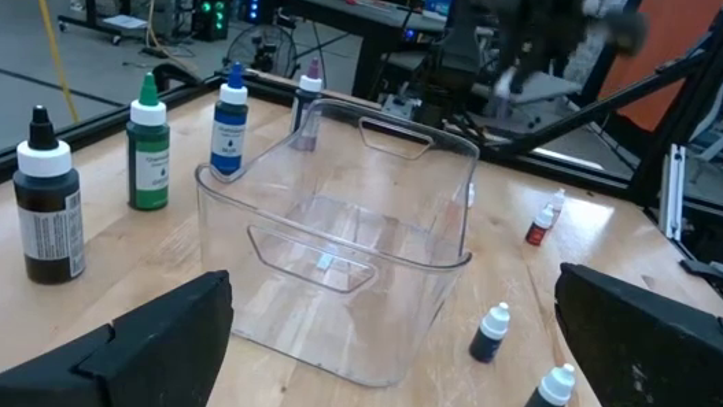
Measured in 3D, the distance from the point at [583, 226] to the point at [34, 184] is 586mm.
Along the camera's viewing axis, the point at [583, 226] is 585mm out.
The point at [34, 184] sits 254mm from the camera.
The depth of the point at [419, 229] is 463mm.
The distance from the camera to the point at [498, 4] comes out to 432mm.
